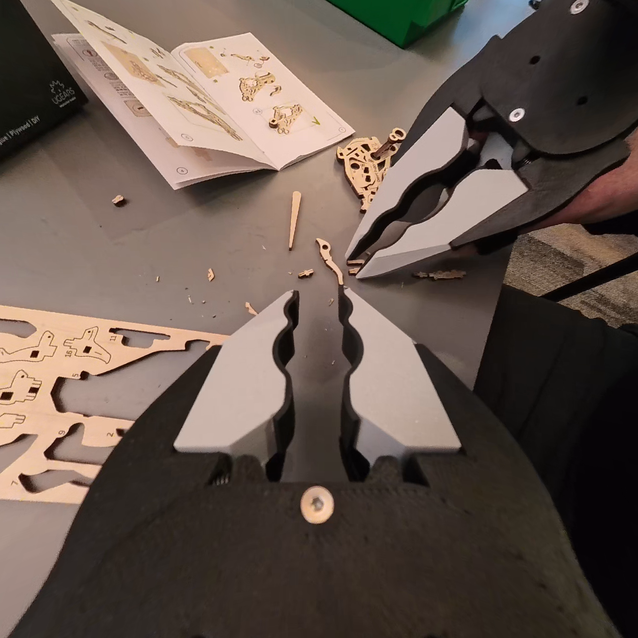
Straight-line distance, the surface at (9,545) to the surface at (62,320)?
Answer:
0.106m
What is the depth value of the surface at (9,545)?
Answer:
0.120m
distance from the surface at (307,465) to the surface at (421,416)?
Answer:
0.105m
Distance of the surface at (253,633) relative to the surface at (131,113)?
Answer:
0.263m
How far away does the surface at (131,113) sit from the point where this was shot?
Answer:
0.183m
depth of the surface at (236,66)
Answer:
0.253m
Figure out the depth difference between the surface at (62,320) and the closer surface at (421,416)
Answer:
0.083m
